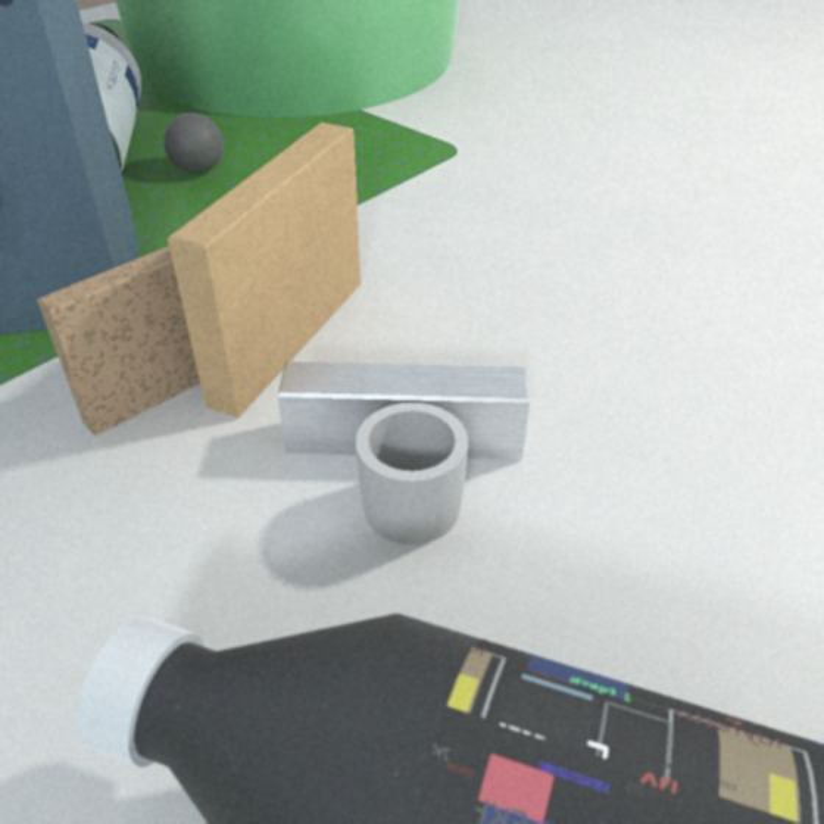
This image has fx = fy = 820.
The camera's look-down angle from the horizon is 42 degrees.
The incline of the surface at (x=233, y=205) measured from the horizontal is 0 degrees.
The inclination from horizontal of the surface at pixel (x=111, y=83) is 56 degrees.
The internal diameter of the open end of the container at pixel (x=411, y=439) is 27 mm.
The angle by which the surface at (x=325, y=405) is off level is 89 degrees.
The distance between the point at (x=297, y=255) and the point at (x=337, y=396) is 69 mm.
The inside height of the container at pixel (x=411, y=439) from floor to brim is 27 mm.
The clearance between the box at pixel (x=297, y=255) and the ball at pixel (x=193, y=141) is 121 mm.
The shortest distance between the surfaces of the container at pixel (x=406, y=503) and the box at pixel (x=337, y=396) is 5 mm.
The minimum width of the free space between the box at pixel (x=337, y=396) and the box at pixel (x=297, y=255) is 18 mm.
